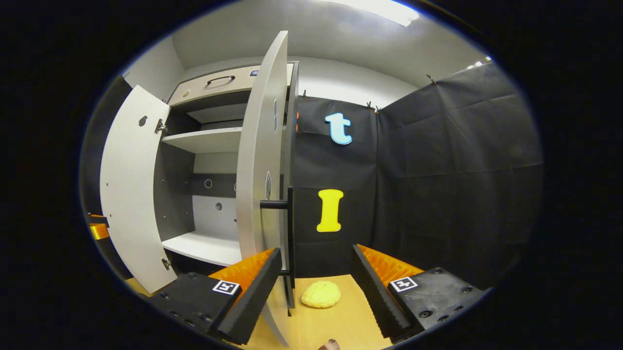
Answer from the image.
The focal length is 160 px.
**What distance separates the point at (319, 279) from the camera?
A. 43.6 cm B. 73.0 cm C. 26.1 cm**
B. 73.0 cm

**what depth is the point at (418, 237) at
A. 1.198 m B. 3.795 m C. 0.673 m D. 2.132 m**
C. 0.673 m

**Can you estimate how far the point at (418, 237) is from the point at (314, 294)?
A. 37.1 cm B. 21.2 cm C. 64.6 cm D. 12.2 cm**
C. 64.6 cm

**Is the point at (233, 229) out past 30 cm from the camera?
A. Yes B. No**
A. Yes

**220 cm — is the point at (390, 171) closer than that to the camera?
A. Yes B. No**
A. Yes

